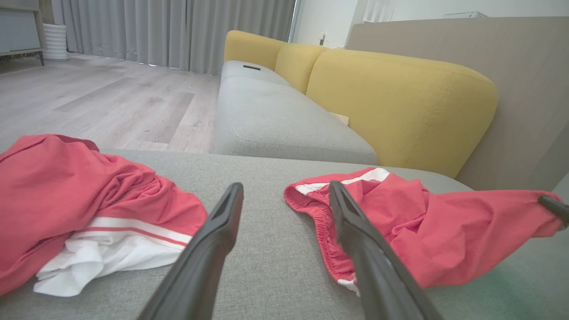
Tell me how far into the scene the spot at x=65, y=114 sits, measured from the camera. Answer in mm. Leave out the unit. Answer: 1215
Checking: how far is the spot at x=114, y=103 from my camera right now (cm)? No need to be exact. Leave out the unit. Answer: 151
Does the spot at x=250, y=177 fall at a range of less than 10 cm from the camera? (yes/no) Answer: no
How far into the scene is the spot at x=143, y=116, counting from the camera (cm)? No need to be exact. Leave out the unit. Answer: 142
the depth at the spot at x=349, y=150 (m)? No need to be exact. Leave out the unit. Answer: 0.74
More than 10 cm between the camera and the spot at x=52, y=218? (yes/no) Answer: yes
